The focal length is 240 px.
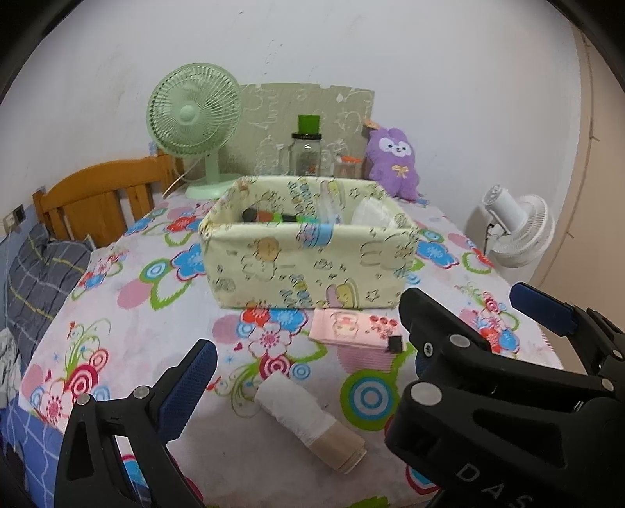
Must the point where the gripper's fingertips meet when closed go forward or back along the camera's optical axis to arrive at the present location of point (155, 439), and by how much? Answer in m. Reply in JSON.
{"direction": "back", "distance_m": 0.086}

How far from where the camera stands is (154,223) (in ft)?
1.345

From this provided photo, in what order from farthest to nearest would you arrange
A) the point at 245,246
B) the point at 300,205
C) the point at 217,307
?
the point at 300,205 → the point at 217,307 → the point at 245,246

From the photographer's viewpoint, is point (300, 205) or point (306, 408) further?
point (300, 205)

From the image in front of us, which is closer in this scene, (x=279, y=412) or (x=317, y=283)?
(x=279, y=412)

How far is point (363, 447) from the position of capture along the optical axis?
14.0cm

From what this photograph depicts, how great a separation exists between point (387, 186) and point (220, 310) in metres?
0.484

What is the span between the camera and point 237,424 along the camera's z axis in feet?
0.491

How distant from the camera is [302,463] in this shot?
0.426ft

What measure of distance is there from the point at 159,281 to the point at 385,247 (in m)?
0.280

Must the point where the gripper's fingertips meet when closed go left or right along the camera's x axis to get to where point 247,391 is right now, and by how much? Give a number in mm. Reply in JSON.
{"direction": "left", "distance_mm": 55}

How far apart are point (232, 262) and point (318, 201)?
17.1 cm

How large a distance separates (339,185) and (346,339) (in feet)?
0.678

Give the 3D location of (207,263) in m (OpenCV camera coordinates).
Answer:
(-0.097, -0.009, 0.200)

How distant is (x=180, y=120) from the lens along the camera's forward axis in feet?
1.142

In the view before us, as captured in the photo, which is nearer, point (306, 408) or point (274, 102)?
point (306, 408)

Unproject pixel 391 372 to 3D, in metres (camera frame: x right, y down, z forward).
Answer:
(0.069, 0.088, 0.194)

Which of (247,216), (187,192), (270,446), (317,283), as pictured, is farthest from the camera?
(187,192)

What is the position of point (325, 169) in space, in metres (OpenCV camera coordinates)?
(0.030, -0.306, 0.661)

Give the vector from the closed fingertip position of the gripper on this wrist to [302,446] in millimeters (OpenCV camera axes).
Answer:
(-9, 90, 11)

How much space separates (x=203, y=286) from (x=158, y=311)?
65 millimetres

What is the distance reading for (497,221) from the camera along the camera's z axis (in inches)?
23.86

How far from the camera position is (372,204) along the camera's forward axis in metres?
0.254

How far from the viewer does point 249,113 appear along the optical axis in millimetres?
547

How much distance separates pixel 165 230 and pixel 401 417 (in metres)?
0.469

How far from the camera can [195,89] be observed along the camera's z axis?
1.043 ft

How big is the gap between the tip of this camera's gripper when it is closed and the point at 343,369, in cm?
8.6
